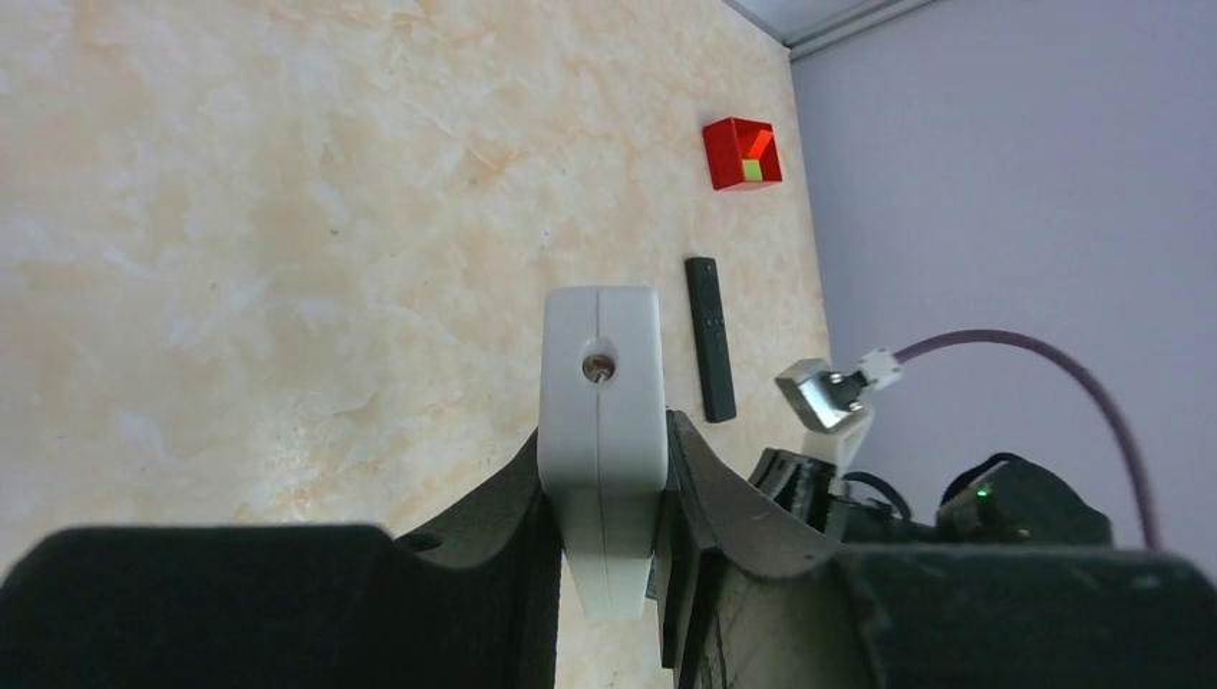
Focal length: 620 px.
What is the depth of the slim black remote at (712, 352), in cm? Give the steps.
True size ≈ 15.0 cm
Opposite edges: (699, 258), (722, 421)
Apparent size = √((722 - 699)² + (421 - 258)²) = 165 px
Depth = focal length · true size / apparent size = 620 · 15.0 / 165 = 56.4 cm
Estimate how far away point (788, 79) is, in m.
0.813
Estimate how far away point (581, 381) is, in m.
0.101
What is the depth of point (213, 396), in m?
0.265
